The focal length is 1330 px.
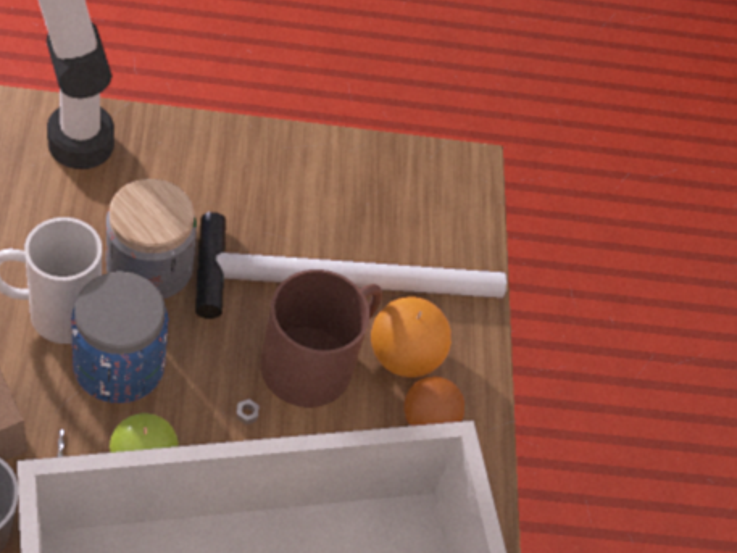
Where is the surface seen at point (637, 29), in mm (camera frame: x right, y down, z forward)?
(536, -492, 2675)

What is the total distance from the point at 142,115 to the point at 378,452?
50.0cm

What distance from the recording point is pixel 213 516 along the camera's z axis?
1.177 meters

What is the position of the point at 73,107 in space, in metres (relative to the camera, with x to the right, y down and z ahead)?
(-0.291, -0.167, 1.300)

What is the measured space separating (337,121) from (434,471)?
132.0 centimetres

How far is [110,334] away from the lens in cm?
114.5

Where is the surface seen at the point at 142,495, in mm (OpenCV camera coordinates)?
(-190, 185, 1116)

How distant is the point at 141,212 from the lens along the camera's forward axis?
123.0cm

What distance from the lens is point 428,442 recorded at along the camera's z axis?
1128 mm

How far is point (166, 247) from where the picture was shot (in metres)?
1.221

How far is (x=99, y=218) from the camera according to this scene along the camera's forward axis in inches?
52.53

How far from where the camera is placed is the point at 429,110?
246.8 centimetres

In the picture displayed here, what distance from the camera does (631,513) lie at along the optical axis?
207.8 cm

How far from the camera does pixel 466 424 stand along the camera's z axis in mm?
1136
